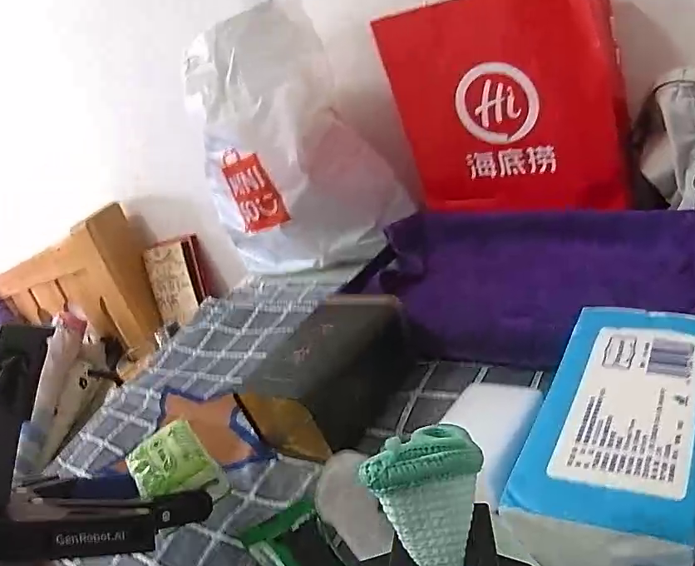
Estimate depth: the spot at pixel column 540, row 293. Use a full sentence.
The camera sees the spot at pixel column 540, row 293 at a depth of 42.8cm.

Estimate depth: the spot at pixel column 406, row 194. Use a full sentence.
The camera sees the spot at pixel column 406, row 194 at a depth of 61.2cm.

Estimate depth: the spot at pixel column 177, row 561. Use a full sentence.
The camera sees the spot at pixel column 177, row 561 at a depth of 30.1cm.

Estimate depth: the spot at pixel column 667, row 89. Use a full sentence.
The camera sees the spot at pixel column 667, row 89 at a depth of 40.0cm.

